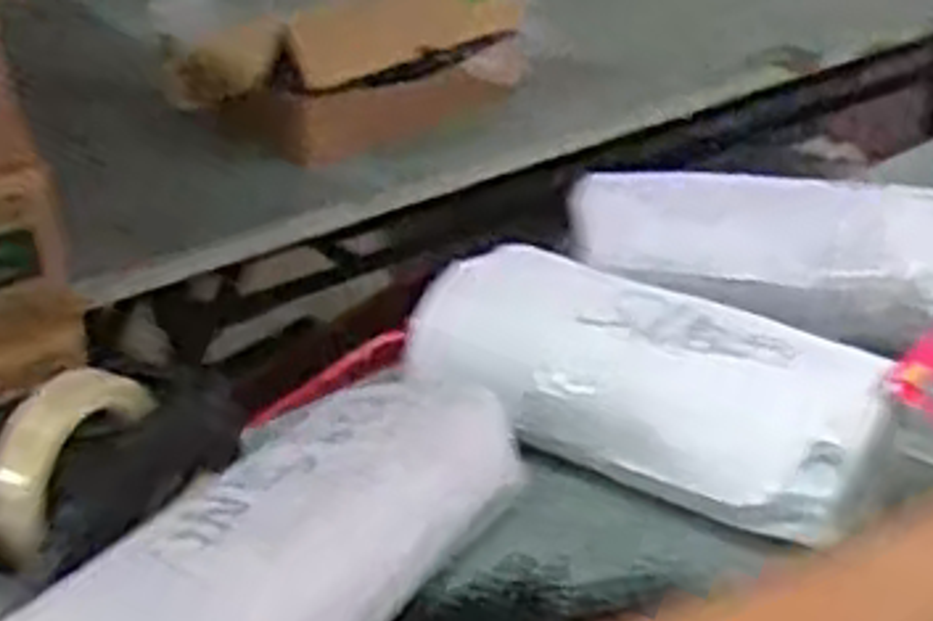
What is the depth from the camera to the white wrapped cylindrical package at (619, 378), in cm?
83.7
